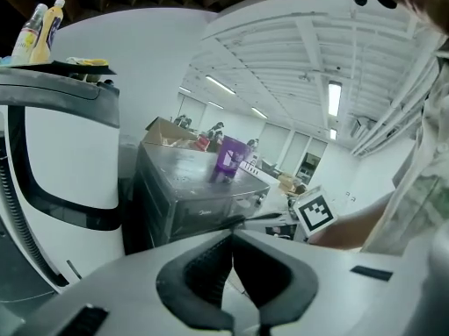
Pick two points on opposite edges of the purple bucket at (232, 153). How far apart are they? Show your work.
True size ~ 13.4 cm
Edges: (220, 150), (241, 161)
Size in pixels = sqrt((241 - 220)**2 + (161 - 150)**2) = 24 px
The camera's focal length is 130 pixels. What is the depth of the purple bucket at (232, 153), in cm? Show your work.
Distance from the camera = focal length * true size / size in pixels = 130 * 13.4 / 24 = 72.6 cm
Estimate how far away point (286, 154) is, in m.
4.832
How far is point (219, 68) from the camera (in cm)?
332.0
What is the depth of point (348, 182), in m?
3.667
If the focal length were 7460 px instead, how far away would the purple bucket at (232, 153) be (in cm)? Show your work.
Distance from the camera = focal length * true size / size in pixels = 7460 * 13.4 / 24 = 4165.2 cm
